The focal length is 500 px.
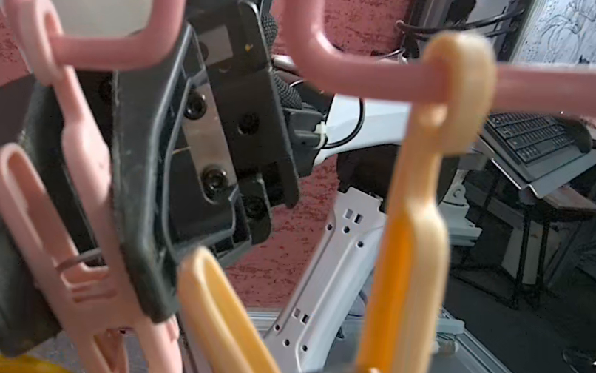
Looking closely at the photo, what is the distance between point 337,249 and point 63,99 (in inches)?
17.46

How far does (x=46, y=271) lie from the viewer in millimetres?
85

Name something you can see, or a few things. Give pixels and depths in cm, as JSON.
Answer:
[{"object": "pink clip", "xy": [19, 201], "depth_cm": 8.2}]

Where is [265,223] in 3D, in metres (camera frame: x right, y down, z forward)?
(-0.011, 0.011, 0.158)

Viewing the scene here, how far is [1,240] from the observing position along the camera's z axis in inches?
3.16

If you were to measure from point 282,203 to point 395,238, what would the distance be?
0.102 m

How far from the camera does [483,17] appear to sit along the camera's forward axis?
0.786 m

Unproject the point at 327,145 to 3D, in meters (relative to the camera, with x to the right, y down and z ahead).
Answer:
(0.015, -0.024, 0.340)

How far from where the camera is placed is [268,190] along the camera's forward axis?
0.171 meters

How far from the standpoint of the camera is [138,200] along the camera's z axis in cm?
8.3

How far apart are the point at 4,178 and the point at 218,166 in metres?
0.071

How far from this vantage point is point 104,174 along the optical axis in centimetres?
8.4

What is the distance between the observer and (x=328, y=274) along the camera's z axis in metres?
0.513

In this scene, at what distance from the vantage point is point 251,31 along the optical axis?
15.6 centimetres
